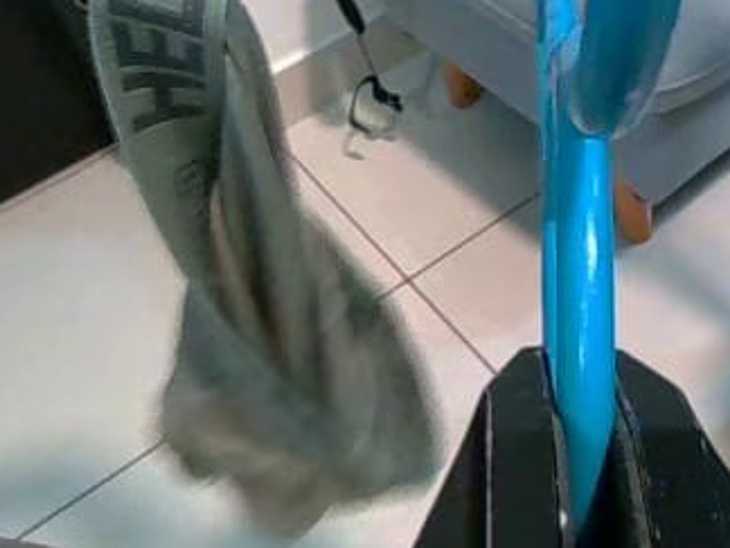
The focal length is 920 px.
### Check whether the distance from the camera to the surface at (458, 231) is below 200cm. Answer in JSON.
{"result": true}

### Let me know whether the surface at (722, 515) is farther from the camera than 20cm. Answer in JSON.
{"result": false}

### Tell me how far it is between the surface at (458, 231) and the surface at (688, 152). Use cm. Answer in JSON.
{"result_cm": 33.0}

